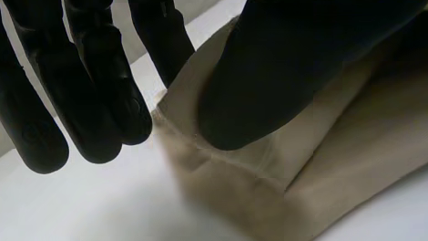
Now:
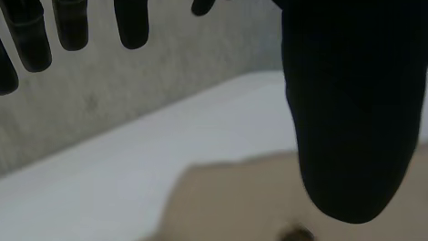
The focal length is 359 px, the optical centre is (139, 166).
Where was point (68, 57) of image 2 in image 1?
out of view
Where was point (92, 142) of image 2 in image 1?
[220, 5]
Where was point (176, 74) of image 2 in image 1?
out of view
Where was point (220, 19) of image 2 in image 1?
out of view
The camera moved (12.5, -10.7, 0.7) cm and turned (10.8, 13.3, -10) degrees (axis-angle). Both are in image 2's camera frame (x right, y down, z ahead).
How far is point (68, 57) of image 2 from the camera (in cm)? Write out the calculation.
In image 1: out of view, so can't triangulate
Depth by eye ≈ 71.8 cm
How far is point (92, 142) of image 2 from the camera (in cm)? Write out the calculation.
In image 1: (220, 5)
Lens distortion: small
Without the rotation = (220, 5) rotated by (-10.8, -13.3, 10) degrees = (152, 92)
Disparity in x = 152 - 92 = 60 px
Pixels from centre = 152 - 139 = 13 px
Depth = (focal length · move right - pixels from centre · move ahead) / disparity = (359 · 12.5 - 13 · 0.7) / 60 = (4487.5 - 9.1) / 60 = 4478.4 / 60 = 74.6 cm
